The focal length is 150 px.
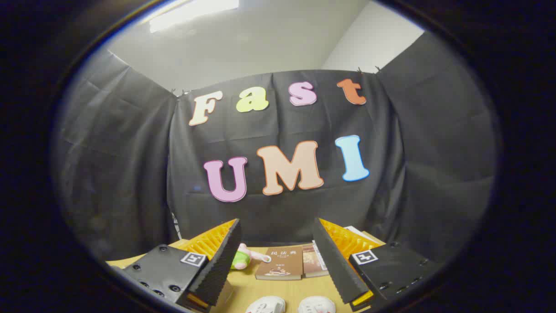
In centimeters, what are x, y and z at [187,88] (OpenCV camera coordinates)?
(-95.4, -84.2, 122.2)

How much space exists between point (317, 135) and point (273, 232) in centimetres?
72.3

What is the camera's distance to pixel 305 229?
0.77 meters

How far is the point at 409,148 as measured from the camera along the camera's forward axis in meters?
0.66

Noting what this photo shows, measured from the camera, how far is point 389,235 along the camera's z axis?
0.62 metres

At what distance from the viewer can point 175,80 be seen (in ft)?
3.33

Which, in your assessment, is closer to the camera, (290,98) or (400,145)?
(400,145)

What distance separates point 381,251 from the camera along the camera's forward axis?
5.5 cm

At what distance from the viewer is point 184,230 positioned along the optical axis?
0.81m

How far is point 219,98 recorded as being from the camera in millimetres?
1084

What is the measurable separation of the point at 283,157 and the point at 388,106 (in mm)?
865

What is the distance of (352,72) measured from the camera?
947mm

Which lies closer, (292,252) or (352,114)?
(292,252)

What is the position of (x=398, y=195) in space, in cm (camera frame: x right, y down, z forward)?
(73.3, 26.0, 66.1)

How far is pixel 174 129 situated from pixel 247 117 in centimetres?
66.9

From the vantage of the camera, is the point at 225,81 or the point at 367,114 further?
the point at 225,81

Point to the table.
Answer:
(277, 289)

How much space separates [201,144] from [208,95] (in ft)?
1.74
